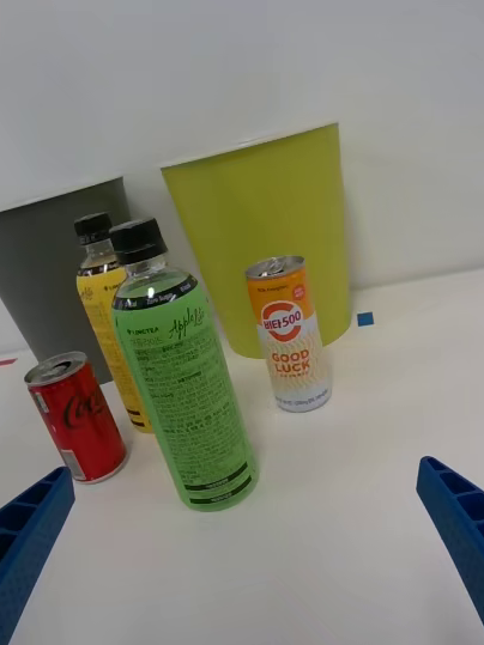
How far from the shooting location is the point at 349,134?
585mm

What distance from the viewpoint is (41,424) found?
1.729 ft

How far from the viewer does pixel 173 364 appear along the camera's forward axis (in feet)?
0.94

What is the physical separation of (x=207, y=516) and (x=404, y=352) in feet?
0.86

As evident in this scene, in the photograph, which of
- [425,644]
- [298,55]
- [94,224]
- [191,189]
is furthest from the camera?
[298,55]

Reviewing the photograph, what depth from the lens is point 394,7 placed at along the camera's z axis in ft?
1.72

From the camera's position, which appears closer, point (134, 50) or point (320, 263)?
point (320, 263)

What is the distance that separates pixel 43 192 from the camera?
65.5 centimetres

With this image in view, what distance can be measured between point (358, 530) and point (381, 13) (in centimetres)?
53.5

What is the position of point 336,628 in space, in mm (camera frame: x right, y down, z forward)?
(49, 161, 238)

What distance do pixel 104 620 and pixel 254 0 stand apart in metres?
0.61

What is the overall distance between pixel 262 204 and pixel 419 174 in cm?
26.0

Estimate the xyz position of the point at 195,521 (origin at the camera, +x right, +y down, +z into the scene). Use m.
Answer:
(-0.033, 0.144, 0.333)

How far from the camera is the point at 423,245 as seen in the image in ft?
2.09

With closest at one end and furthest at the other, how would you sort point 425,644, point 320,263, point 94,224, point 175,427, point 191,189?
point 425,644
point 175,427
point 94,224
point 191,189
point 320,263

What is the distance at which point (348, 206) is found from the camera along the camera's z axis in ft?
2.05

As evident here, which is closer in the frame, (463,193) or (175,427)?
(175,427)

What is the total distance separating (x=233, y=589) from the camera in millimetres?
274

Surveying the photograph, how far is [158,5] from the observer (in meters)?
0.54

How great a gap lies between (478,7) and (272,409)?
48.7 cm

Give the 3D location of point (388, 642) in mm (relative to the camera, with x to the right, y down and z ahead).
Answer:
(73, 160, 226)

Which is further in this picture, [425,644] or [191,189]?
[191,189]

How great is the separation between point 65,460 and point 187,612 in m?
0.18
